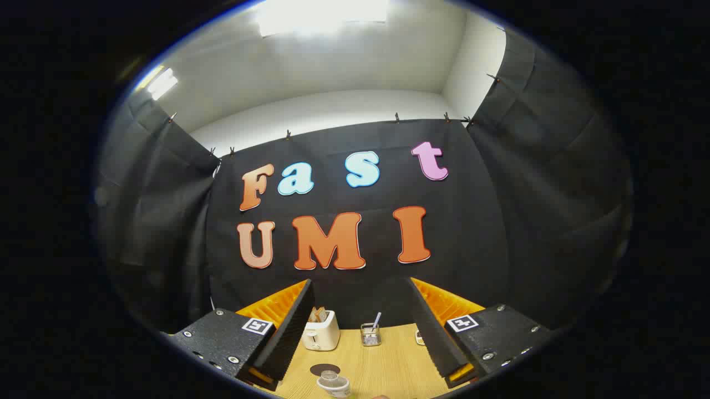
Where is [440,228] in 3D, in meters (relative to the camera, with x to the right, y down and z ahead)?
(0.374, 0.114, 0.784)

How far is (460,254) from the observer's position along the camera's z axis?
728mm

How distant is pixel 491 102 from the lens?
79.9 cm

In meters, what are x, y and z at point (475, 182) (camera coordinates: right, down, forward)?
(0.642, -0.154, 0.859)

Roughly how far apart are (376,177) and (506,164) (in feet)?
2.54

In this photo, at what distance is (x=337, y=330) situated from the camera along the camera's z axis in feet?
1.86

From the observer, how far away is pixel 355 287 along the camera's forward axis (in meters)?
0.72

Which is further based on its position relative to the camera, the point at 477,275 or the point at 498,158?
the point at 498,158

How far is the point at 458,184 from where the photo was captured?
34.06 inches

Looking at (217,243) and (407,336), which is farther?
(217,243)

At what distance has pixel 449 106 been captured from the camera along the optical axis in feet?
5.84

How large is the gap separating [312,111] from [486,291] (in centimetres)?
232.1

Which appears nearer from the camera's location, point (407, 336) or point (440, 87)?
point (407, 336)

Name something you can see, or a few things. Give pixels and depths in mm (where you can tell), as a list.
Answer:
- small wire-mesh holder (370,334)
- black cloth wall (488,233): 743 mm
- pale wood-grain worktop (388,366)
- clear cup (333,383)
- cream-coloured toaster (321,330): 460 mm

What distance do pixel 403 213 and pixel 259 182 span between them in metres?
0.87

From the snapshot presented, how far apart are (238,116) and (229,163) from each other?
148.5 centimetres

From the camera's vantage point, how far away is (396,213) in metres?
0.83

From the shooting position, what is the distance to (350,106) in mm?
1741
